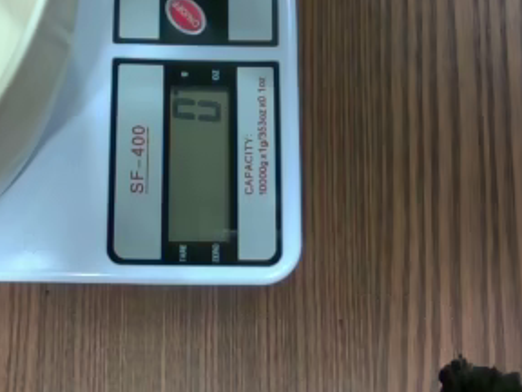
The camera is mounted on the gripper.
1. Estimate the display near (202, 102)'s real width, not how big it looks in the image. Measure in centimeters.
1.9 centimeters
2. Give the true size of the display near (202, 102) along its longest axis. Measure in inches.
2.0 inches
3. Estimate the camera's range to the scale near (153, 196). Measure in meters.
0.191 meters
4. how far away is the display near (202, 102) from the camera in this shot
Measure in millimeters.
195 millimeters
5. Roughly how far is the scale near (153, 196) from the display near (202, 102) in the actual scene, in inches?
1.4 inches
